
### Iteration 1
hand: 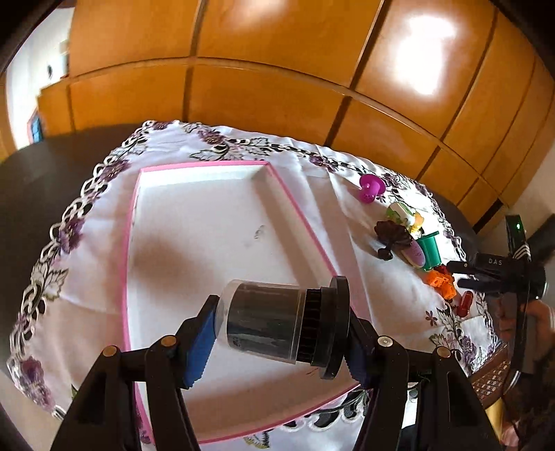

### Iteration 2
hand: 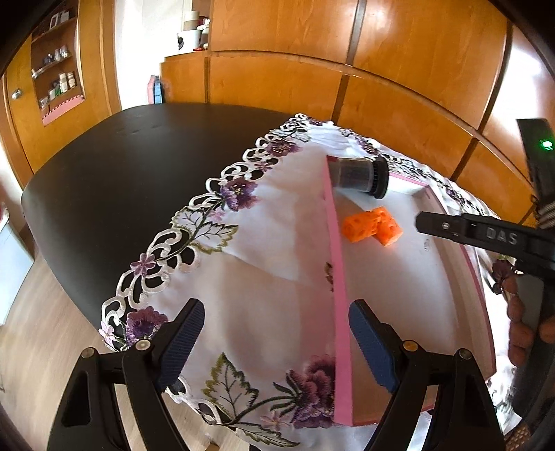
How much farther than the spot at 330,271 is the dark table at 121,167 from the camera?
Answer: 9.1 cm
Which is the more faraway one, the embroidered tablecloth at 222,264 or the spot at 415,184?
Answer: the spot at 415,184
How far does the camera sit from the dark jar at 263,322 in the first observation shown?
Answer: 9.1 cm
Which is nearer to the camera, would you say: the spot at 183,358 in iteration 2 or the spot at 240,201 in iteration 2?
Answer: the spot at 183,358 in iteration 2
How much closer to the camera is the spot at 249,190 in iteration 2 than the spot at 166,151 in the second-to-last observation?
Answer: 5.7 cm
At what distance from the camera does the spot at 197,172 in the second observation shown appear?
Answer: 27.6 cm
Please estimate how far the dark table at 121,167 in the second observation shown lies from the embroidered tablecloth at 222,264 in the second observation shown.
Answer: 28.4 cm
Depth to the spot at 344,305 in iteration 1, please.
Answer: 8.4 cm
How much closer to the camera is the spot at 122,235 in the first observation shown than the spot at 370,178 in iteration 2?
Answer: 4.0 cm
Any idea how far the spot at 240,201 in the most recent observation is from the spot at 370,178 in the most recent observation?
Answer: 16.1 cm
